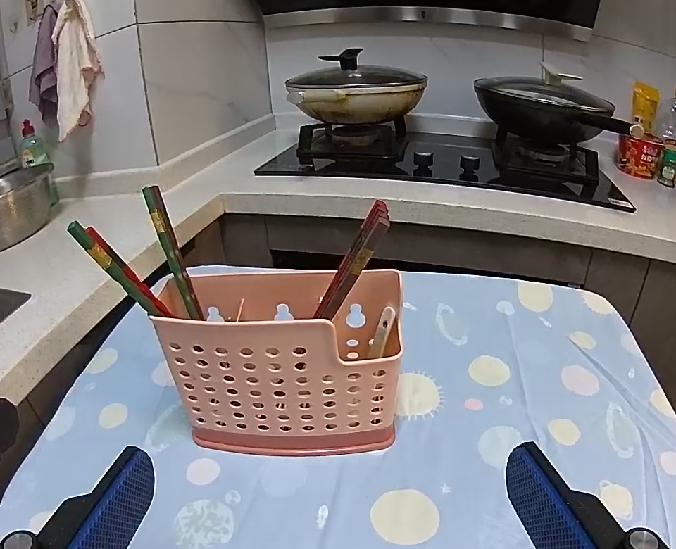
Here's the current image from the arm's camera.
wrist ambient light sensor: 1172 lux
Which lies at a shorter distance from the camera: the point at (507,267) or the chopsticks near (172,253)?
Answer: the chopsticks near (172,253)
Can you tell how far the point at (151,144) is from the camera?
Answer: 78.4cm
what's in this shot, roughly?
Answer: A kitchen with a pink perforated holder of chopsticks on a patterned table, two lidded pans on a stove behind it, and two gripper fingers in the foreground.
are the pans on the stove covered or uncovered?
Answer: Both covered with lids
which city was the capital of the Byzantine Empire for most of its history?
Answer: Constantinople
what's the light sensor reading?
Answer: 1172 lux
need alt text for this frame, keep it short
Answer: Robot gripper facing a pink utensil basket on a kitchen table.
